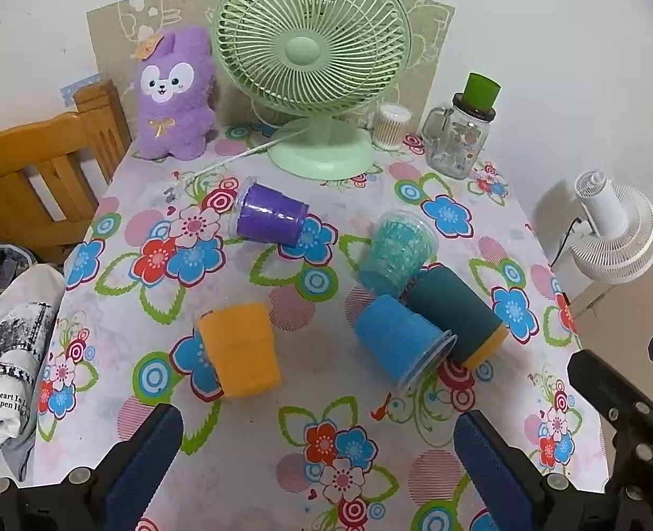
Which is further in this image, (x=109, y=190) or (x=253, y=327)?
(x=109, y=190)

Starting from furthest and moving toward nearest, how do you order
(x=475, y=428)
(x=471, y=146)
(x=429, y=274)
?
(x=471, y=146) → (x=429, y=274) → (x=475, y=428)

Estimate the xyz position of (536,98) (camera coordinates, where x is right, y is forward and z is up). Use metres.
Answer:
(0.441, 0.525, 0.375)

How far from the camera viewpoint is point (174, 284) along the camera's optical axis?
34.8 cm

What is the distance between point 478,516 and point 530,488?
27.2 centimetres

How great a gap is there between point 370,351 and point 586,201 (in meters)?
0.655

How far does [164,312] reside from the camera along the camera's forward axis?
32.6 cm

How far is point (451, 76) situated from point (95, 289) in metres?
0.667

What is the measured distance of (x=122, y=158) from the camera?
51.1 centimetres

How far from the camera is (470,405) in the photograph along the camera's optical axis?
29.9 centimetres

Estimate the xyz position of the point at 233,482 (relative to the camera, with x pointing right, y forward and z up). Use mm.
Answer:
(-83, 234, -189)

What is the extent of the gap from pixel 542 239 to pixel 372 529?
3.373ft

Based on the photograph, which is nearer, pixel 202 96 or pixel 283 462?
pixel 283 462

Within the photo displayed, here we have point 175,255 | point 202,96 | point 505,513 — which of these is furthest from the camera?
point 202,96

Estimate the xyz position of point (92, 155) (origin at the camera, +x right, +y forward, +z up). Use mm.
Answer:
(-472, 521, 249)

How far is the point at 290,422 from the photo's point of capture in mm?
275

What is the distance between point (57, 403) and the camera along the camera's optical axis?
0.243 m

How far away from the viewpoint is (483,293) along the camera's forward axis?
1.278 feet

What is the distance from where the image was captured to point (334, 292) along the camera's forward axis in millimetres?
364

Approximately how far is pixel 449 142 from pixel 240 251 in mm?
368

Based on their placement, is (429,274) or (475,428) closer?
(475,428)

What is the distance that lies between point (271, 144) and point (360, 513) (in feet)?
1.649

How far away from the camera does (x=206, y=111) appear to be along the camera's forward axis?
1.493ft
